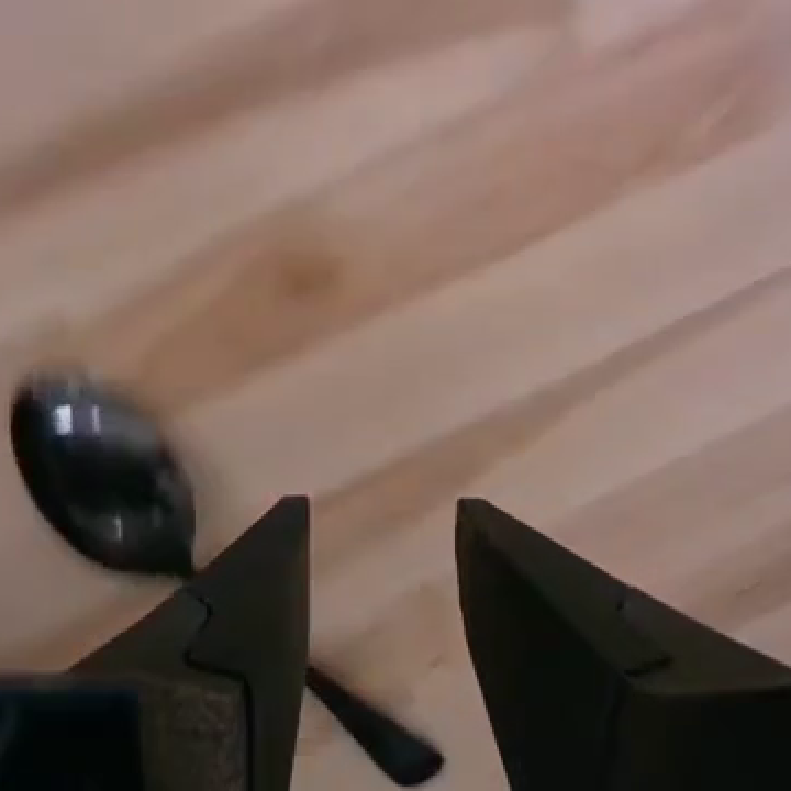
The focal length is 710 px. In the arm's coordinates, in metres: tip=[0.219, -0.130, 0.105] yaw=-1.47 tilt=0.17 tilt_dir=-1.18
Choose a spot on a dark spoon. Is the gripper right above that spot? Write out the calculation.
Dark spoon: pixel (99, 475)
Where the gripper would land: (292, 352)
Gap right in the image ≈ -0.060 m
Gap up in the image ≈ -0.034 m
Image right, in the arm's axes = (cos(yaw), sin(yaw)) = (cos(-1.47), sin(-1.47)) = (0.101, -0.995)
Image up, in the arm's axes = (-sin(yaw), cos(yaw)) = (0.995, 0.101)
Move = gap right · image right + gap up · image up = -0.060 · (0.101, -0.995) + (-0.034) · (0.995, 0.101) = (-0.040, 0.056) m
New position = tip + move = (0.219, -0.130) + (-0.040, 0.056) = (0.179, -0.074) m
Distance to move = √((-0.040)² + 0.056²) = 0.069 m
Lined up (within 0.02 m)? 0.069 ≥ 0.02, so no
